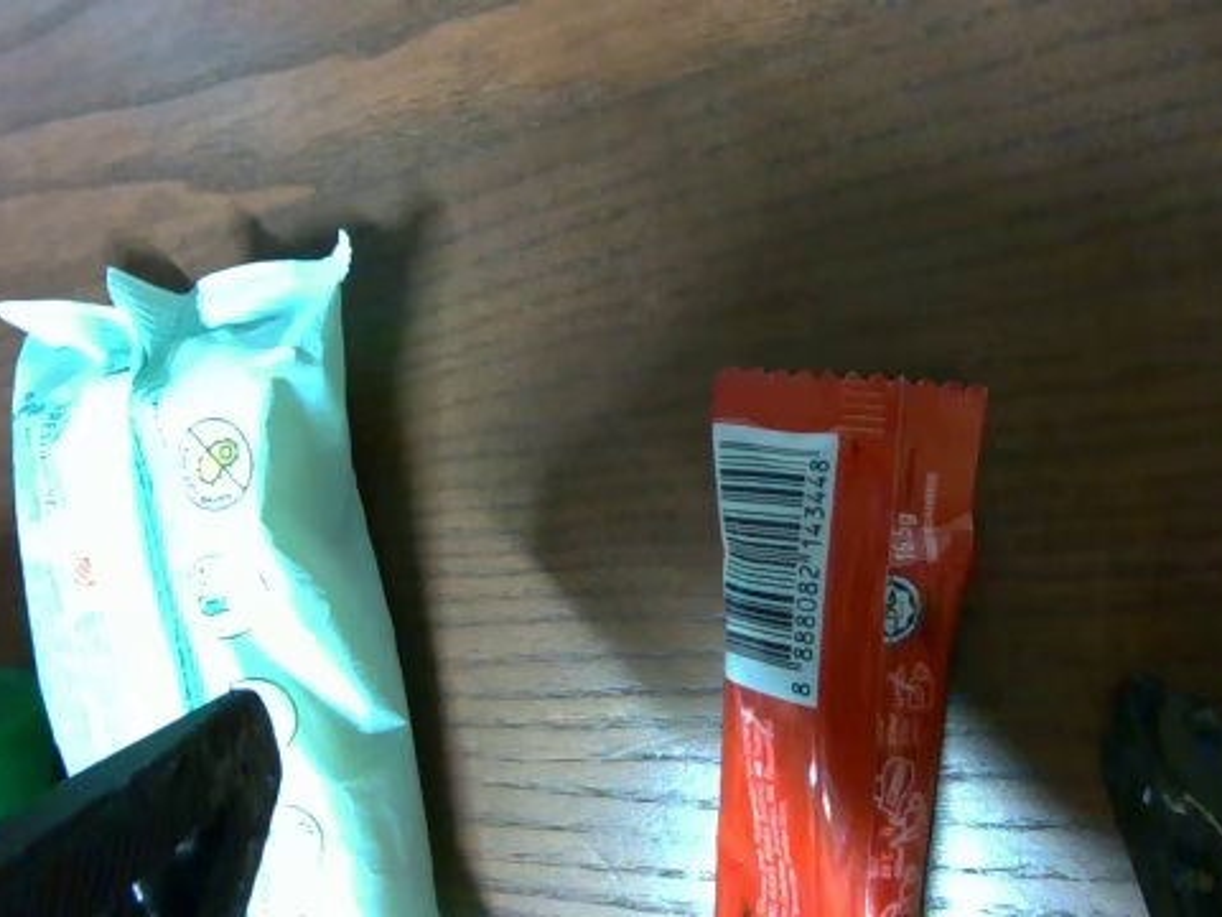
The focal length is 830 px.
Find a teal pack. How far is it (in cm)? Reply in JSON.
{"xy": [199, 561], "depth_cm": 11.7}
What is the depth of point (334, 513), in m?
0.127
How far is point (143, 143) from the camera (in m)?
0.162
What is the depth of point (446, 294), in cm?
13.4
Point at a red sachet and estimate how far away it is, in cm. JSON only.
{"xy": [843, 449], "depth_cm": 9.9}
